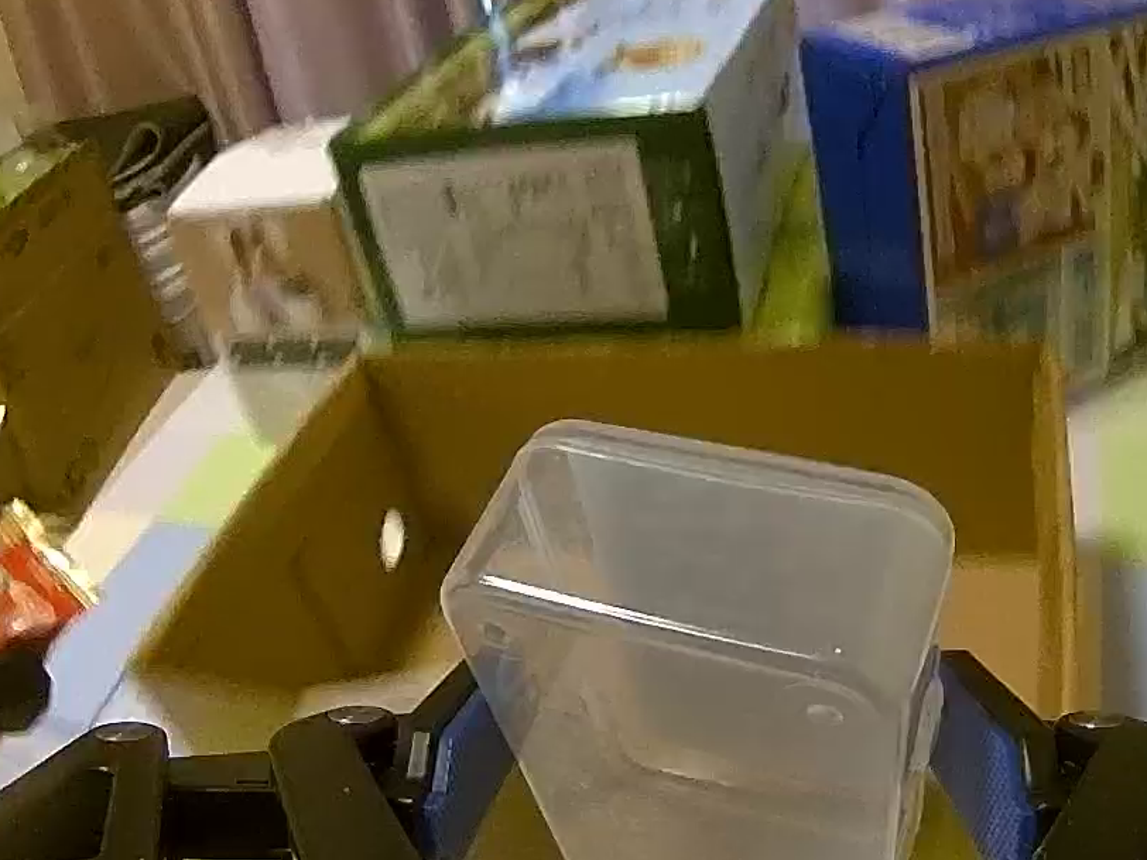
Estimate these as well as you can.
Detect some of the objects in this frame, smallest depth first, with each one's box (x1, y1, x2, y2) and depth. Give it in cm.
brown cardboard box: [133, 336, 1085, 748]; 47.8 cm
white box: [168, 119, 370, 366]; 57.8 cm

